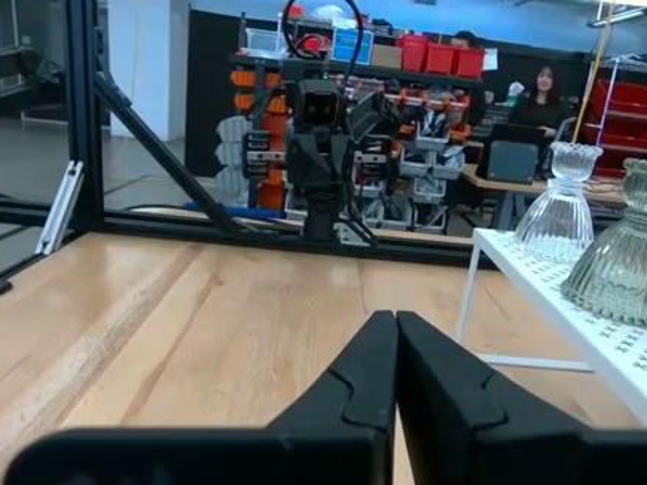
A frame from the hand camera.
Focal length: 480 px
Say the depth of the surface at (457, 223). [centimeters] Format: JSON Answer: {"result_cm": 249.0}
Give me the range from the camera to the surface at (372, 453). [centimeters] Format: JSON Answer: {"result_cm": 3.5}
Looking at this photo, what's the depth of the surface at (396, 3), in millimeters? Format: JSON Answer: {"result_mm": 4384}
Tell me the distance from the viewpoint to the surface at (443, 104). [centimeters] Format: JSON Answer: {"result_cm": 225.1}
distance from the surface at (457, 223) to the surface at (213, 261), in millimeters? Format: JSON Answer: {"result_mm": 1994}
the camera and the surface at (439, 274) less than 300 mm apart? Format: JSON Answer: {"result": false}
